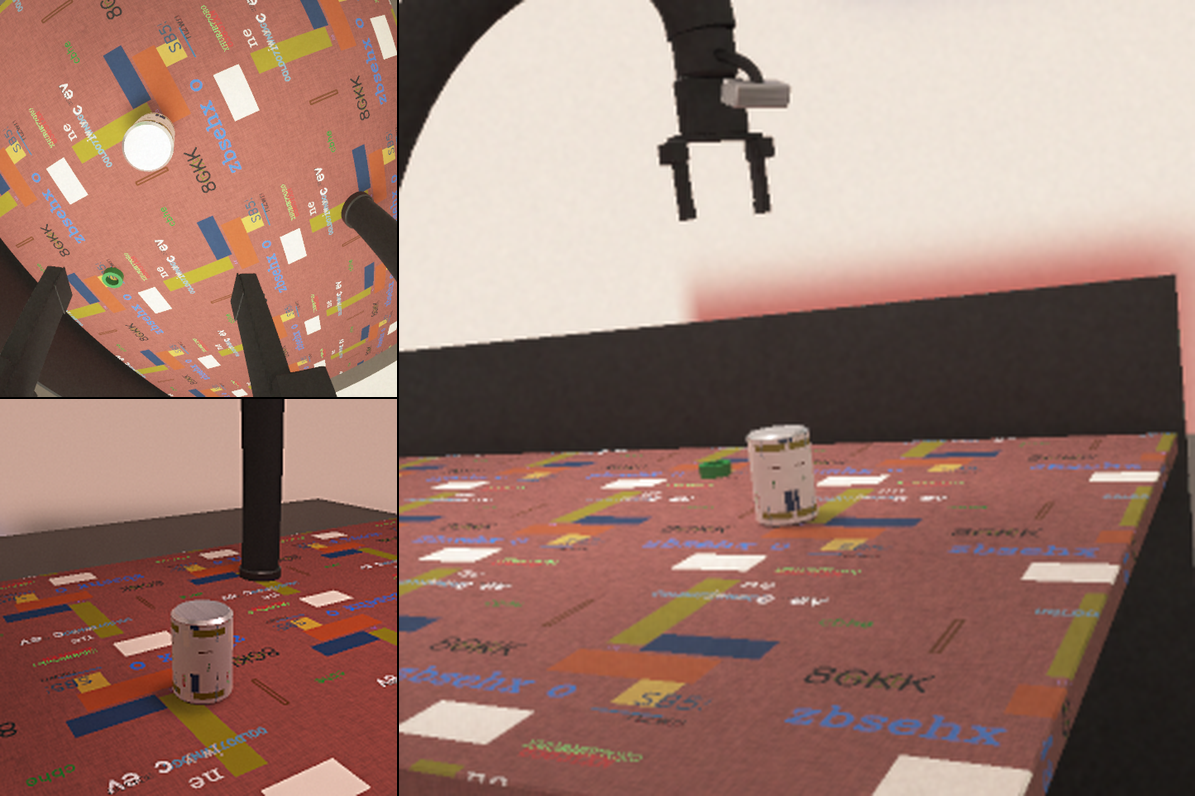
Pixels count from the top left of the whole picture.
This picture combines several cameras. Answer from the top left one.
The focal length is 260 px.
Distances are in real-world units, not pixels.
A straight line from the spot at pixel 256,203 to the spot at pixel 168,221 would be 18 cm long.
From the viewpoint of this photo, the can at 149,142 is 35 cm away.
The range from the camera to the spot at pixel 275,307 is 68 cm.
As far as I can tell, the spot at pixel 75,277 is 59 cm from the camera.
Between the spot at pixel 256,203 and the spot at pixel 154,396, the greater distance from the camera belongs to the spot at pixel 154,396.
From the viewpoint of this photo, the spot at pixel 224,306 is 66 cm away.
